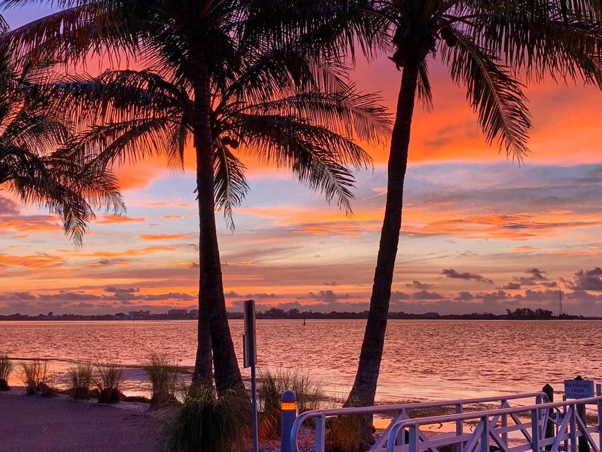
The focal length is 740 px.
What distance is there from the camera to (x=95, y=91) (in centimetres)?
1658

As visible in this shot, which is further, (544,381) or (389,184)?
(544,381)

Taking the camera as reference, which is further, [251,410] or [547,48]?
[547,48]

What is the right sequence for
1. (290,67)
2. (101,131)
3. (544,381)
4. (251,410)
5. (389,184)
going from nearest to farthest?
1. (251,410)
2. (389,184)
3. (290,67)
4. (101,131)
5. (544,381)

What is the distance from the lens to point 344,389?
104 feet

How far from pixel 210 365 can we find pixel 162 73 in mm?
7224

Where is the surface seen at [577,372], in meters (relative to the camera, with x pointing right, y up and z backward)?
(18.10, -9.56, -48.17)

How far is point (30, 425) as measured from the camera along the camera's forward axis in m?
14.5

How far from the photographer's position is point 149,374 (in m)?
18.5

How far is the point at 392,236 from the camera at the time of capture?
1261 cm

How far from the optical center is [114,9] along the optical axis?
12836 millimetres

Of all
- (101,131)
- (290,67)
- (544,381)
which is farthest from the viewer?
(544,381)

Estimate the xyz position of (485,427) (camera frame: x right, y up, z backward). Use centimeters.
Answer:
(206, -225, -826)

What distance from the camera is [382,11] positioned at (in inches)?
515

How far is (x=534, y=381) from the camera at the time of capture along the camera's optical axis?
40011 mm

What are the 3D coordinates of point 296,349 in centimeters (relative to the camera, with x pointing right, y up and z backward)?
(-48, -1301, -7870)

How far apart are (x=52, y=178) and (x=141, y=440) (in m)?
11.0

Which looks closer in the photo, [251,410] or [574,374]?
[251,410]

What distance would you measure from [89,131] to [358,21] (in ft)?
27.5

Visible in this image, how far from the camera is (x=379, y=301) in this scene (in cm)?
1260

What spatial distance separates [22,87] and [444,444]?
42.8 ft

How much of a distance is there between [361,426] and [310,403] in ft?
4.46

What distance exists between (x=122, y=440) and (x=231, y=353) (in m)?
2.40
